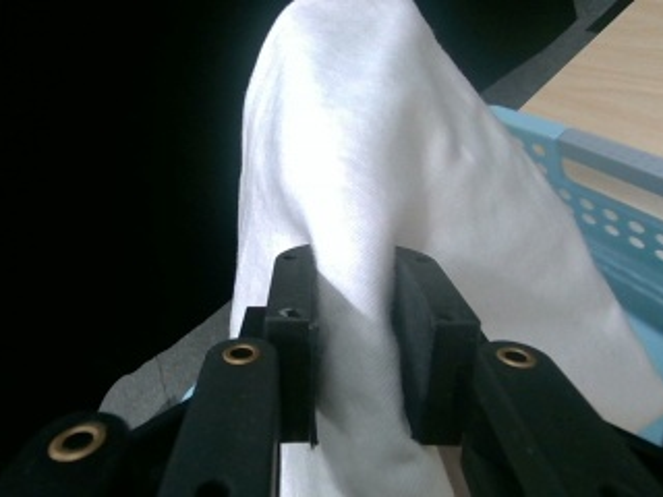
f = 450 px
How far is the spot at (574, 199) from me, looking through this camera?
about 29 cm
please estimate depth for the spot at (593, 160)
about 25 cm
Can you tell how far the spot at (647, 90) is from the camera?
about 35 cm
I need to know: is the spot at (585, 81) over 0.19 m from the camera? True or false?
true
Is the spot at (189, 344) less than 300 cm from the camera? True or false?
true
